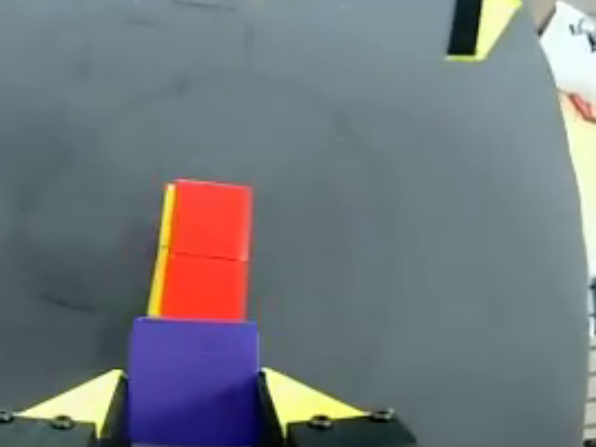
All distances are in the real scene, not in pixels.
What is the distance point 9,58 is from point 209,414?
33.8 centimetres

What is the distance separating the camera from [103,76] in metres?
0.318

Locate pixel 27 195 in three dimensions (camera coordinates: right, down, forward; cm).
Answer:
(-17.8, -1.7, 27.2)

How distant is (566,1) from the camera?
62.80 inches

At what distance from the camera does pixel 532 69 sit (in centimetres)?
45.7

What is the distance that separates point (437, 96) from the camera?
397 mm

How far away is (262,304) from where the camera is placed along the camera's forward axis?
11.47 inches

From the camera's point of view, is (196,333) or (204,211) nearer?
(196,333)

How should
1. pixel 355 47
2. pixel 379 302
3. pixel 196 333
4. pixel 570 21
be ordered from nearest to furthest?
pixel 196 333, pixel 379 302, pixel 355 47, pixel 570 21

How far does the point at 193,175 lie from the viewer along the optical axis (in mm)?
309

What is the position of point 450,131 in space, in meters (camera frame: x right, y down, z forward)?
(0.135, -0.076, 0.386)

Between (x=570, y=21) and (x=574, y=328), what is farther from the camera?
(x=570, y=21)

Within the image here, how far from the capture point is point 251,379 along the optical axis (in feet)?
0.355

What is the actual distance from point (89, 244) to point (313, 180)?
6.30 inches

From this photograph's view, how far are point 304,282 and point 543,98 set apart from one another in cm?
34.5

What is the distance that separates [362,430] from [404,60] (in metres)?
0.379

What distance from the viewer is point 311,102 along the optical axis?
0.357m

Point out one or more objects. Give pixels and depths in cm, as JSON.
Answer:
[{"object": "purple cube", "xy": [193, 375], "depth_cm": 10.5}, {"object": "red cubes", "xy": [207, 253], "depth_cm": 17.5}]
